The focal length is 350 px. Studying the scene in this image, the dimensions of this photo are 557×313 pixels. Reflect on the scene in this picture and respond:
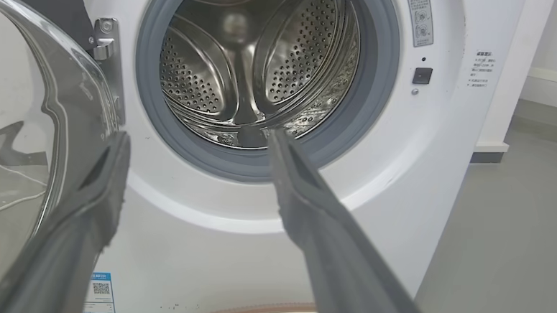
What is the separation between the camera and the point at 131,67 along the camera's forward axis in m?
0.422

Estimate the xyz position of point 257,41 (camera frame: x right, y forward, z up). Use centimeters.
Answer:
(-4.7, 81.3, 26.7)

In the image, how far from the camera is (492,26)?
1.552 ft

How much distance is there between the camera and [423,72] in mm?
508

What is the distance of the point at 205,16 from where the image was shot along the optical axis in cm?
75.9

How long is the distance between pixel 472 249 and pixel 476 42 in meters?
0.660

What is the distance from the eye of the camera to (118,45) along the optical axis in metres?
0.404

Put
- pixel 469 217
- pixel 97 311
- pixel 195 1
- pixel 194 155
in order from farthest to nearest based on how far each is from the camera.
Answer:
1. pixel 469 217
2. pixel 195 1
3. pixel 97 311
4. pixel 194 155

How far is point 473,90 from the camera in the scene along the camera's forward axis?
514 mm

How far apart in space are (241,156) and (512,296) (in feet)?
2.281

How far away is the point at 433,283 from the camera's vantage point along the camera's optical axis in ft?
2.857

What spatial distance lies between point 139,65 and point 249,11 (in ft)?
1.399

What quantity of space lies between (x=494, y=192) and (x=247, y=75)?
0.856 m

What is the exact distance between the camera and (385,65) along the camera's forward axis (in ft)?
1.617

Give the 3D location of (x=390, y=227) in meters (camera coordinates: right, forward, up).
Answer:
(0.170, 0.614, -0.109)

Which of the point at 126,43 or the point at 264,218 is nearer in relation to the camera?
the point at 126,43

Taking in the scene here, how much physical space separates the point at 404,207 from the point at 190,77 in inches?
20.63

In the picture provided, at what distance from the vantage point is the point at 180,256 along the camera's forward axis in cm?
56.9

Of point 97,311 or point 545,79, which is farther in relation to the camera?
point 545,79

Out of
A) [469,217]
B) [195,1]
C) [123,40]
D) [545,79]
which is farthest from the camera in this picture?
[545,79]

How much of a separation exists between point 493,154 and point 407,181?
0.996 m

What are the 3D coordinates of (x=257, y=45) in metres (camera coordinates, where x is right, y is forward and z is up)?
(-0.048, 0.817, 0.258)

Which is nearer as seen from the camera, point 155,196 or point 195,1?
point 155,196
